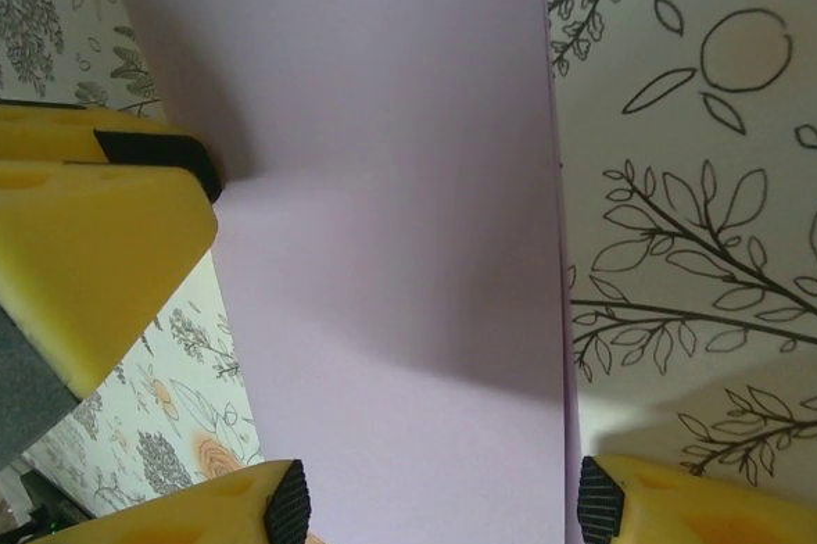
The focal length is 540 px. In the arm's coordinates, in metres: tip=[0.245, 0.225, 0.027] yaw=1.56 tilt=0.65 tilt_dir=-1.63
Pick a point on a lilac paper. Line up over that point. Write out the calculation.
Lilac paper: pixel (365, 85)
Where the gripper would land: (495, 431)
Error right in the image ≈ -0.027 m
Error up in the image ≈ 0.064 m
Image right, in the arm's axes = (cos(yaw), sin(yaw)) = (cos(1.56), sin(1.56)) = (0.011, 1.000)
Image up, in the arm's axes = (-sin(yaw), cos(yaw)) = (-1.000, 0.011)
Move = error right * image right + error up * image up = -0.027 * (0.011, 1.000) + 0.064 * (-1.000, 0.011) = (-0.064, -0.026) m
New position = tip + move = (0.245, 0.225) + (-0.064, -0.026) = (0.181, 0.199) m
Distance to move = sqrt((-0.064)^2 + (-0.026)^2) = 0.069 m
Already lined up (within 0.02 m)? 0.069 >= 0.02, so no
